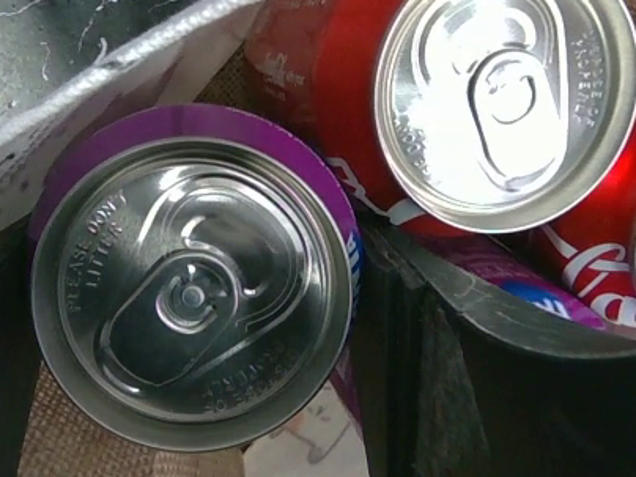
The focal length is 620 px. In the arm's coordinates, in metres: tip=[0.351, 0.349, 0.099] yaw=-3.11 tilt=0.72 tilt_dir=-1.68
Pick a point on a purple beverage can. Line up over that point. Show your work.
Purple beverage can: pixel (195, 235)
Spot straight below the gripper: (203, 220)
Offset right in the picture ≈ -0.006 m
Offset up in the picture ≈ 0.011 m, after correcting for the viewing angle (in raw pixels, the point is below the landing spot)
Picture right, in the arm's axes = (cos(yaw), sin(yaw)) = (cos(-3.11), sin(-3.11)) = (-1.000, -0.032)
Picture up, in the arm's axes = (-sin(yaw), cos(yaw)) = (0.032, -1.000)
Move = offset right × picture right + offset up × picture up = -0.006 × (-1.000, -0.032) + 0.011 × (0.032, -1.000) = (0.006, -0.011) m
Target = tip + move = (0.351, 0.349) + (0.006, -0.011) = (0.357, 0.338) m
Length of the move = √(0.006² + (-0.011)²) = 0.013 m
Lined up already (within 0.02 m)? 0.013 < 0.02, so yes
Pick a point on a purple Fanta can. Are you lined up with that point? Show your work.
Purple Fanta can: pixel (476, 254)
Spot straight below the gripper: (203, 220)
Offset right in the picture ≈ 0.059 m
Offset up in the picture ≈ -0.004 m
Picture right, in the arm's axes = (cos(yaw), sin(yaw)) = (cos(-3.11), sin(-3.11)) = (-1.000, -0.032)
Picture up, in the arm's axes = (-sin(yaw), cos(yaw)) = (0.032, -1.000)
Move = offset right × picture right + offset up × picture up = 0.059 × (-1.000, -0.032) + (-0.004) × (0.032, -1.000) = (-0.059, 0.002) m
Target = tip + move = (0.351, 0.349) + (-0.059, 0.002) = (0.292, 0.351) m
Length of the move = √((-0.059)² + 0.002²) = 0.059 m
Lined up (within 0.02 m)? 0.059 ≥ 0.02, so no
